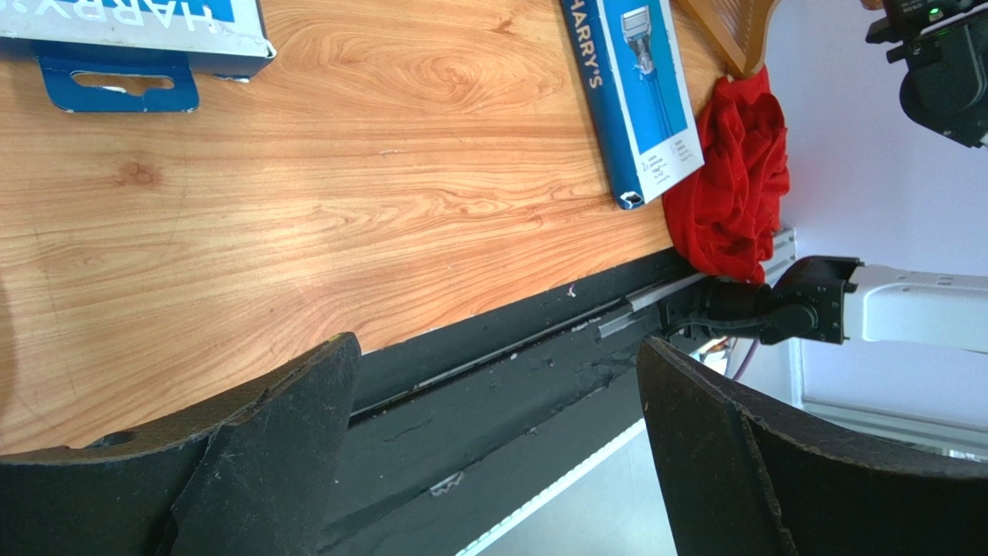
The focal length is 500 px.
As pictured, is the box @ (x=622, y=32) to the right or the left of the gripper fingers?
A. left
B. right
B
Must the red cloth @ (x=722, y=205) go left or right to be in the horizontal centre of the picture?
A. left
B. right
A
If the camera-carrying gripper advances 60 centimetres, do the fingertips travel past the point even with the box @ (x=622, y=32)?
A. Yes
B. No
A
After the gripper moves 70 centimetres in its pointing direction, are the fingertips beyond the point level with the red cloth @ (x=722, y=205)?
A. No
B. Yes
B
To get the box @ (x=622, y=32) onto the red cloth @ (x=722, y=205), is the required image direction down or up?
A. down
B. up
A
